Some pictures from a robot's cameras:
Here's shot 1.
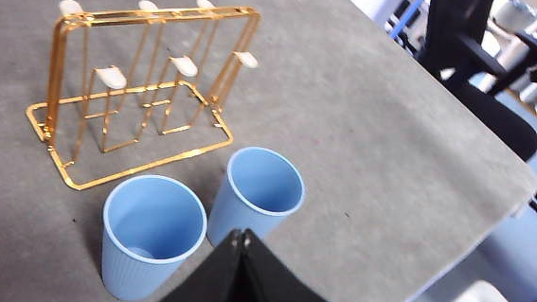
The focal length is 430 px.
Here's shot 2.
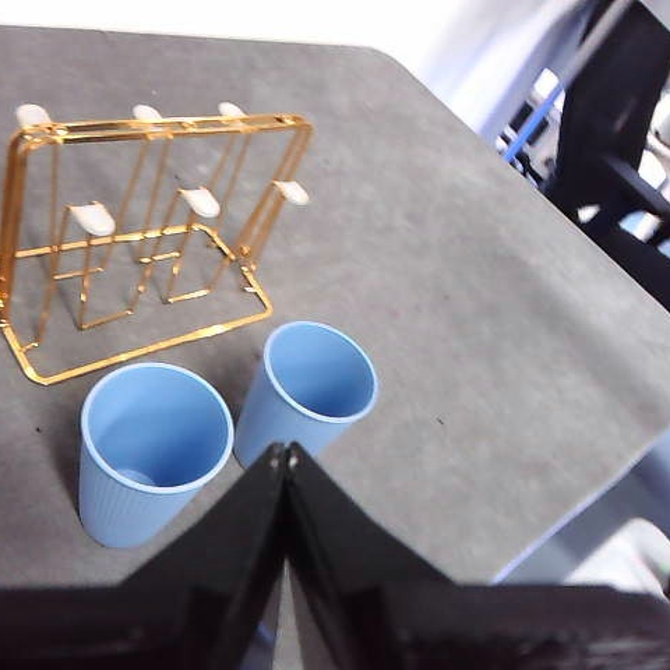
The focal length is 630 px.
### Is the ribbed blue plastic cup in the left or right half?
left

